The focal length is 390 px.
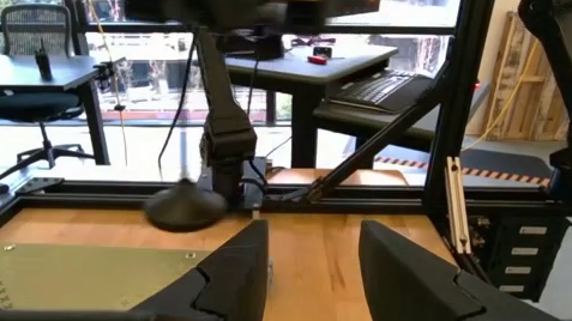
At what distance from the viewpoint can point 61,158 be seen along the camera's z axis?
2.749 m

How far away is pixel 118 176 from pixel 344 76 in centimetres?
68.1

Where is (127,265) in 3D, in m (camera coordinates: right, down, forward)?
(-0.142, 0.094, 0.342)

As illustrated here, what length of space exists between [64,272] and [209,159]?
323 mm

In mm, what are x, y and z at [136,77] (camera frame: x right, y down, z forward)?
(-1333, -739, 3422)

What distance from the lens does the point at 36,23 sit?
266.2 cm

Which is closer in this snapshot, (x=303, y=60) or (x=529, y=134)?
(x=303, y=60)

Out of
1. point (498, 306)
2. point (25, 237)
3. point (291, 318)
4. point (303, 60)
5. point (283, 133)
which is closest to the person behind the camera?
point (498, 306)

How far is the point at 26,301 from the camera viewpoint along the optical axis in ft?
0.979

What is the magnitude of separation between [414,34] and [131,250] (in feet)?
11.657

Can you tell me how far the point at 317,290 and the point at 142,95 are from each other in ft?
10.932

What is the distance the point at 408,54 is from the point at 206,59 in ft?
10.649

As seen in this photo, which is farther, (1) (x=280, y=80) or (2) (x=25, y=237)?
(1) (x=280, y=80)

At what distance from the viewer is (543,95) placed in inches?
141.68

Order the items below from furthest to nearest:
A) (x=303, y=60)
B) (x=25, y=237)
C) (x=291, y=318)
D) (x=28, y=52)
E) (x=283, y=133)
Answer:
(x=283, y=133) → (x=28, y=52) → (x=303, y=60) → (x=25, y=237) → (x=291, y=318)

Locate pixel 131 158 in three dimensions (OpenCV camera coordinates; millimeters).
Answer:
(-1138, -13, 2822)

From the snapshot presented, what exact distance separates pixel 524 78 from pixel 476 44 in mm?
3583

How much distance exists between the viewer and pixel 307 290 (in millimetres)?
515

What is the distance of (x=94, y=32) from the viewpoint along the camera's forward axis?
327.5cm

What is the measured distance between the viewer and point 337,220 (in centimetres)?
67.5

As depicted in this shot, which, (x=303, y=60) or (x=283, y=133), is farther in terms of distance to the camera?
(x=283, y=133)

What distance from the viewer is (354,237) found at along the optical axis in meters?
0.631

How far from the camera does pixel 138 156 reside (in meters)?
2.875
